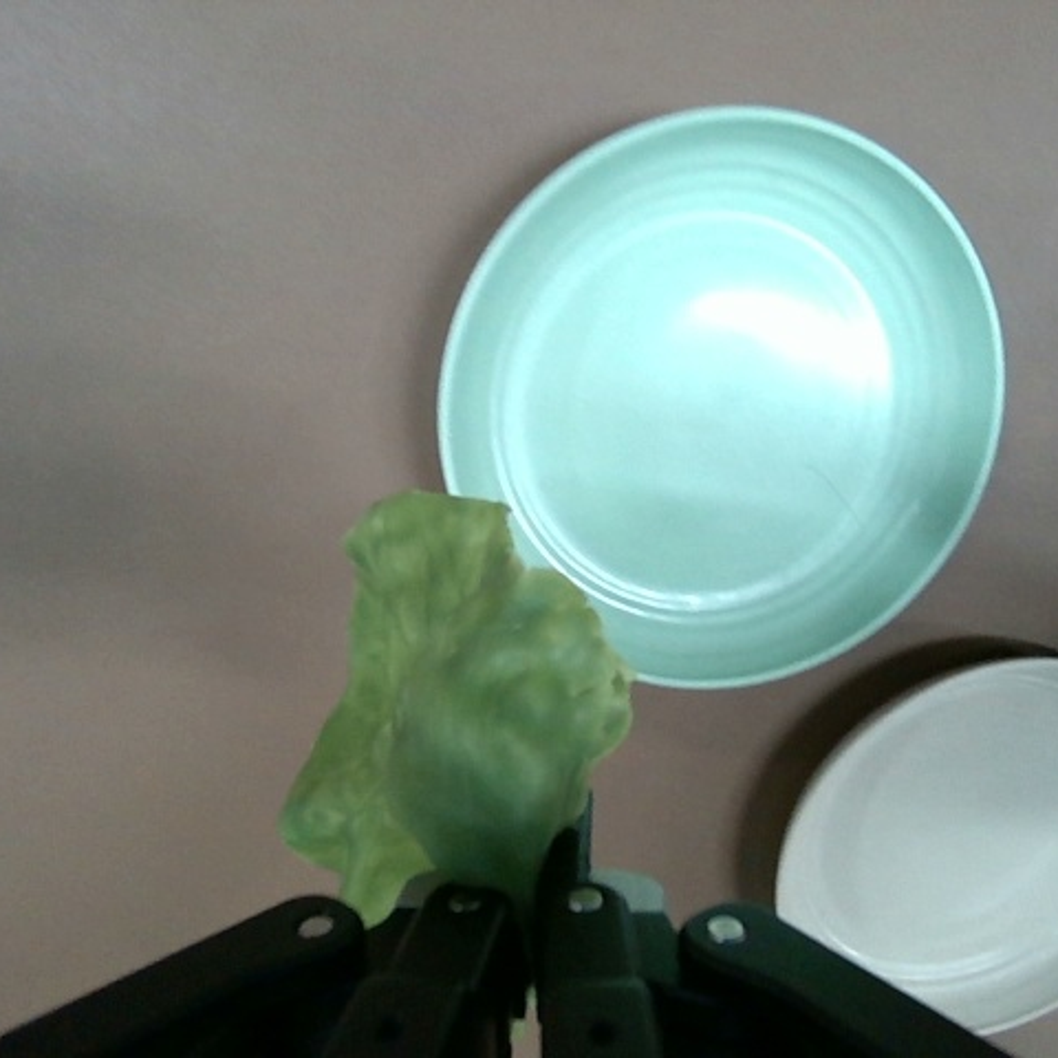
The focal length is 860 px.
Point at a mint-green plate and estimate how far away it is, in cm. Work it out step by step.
Location: (721, 373)
Edges: (536, 189), (931, 574)
Size in the image = √((931 - 536)² + (574 - 189)²) = 552 px
Actual size ≈ 19.5 cm
Depth = focal length · actual size / size in the image = 860 · 19.5 / 552 = 30.4 cm
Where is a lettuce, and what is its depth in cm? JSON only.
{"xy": [488, 695], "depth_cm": 12.6}
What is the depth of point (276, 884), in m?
0.35
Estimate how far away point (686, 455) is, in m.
0.31
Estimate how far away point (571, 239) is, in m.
0.28
